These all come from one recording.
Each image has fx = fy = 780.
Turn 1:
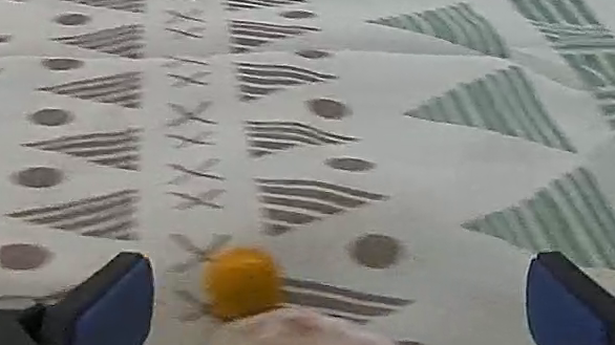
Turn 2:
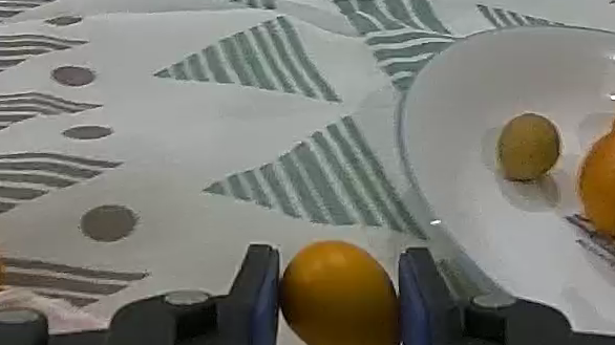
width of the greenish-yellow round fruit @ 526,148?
~2.6 cm
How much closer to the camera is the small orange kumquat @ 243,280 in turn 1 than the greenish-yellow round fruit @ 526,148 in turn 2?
5.7 cm
